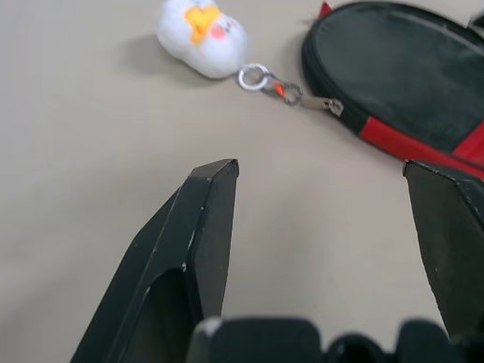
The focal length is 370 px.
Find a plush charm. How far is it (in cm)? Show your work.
Location: (204, 37)
Opposite edges: (164, 2), (239, 69)
Size in the image = sqrt((239 - 164)^2 + (69 - 2)^2) = 101 px
Actual size: about 6.3 cm
Depth = focal length * actual size / size in the image = 370 * 6.3 / 101 = 23.1 cm
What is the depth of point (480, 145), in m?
0.24
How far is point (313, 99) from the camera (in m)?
0.25
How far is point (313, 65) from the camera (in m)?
0.26
